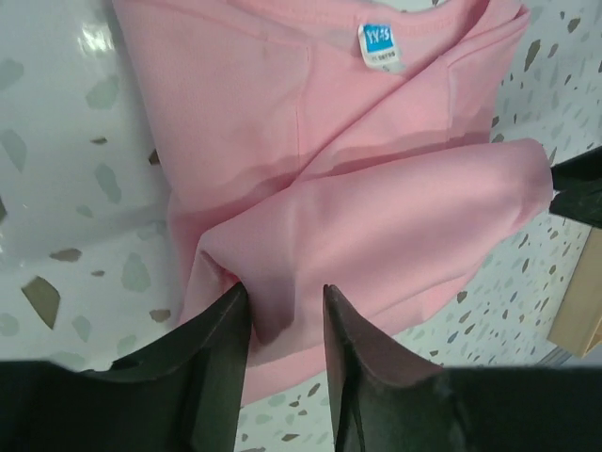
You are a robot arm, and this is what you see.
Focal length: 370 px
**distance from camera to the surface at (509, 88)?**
29.2 centimetres

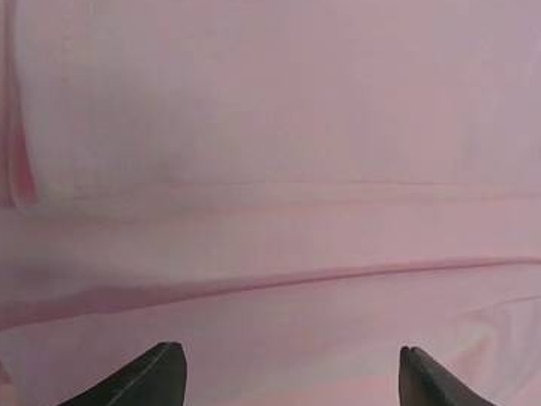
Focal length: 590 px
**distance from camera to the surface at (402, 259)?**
24.7 centimetres

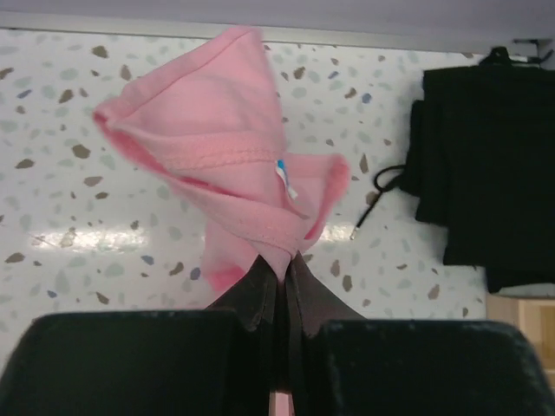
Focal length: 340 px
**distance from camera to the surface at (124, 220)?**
39.6 centimetres

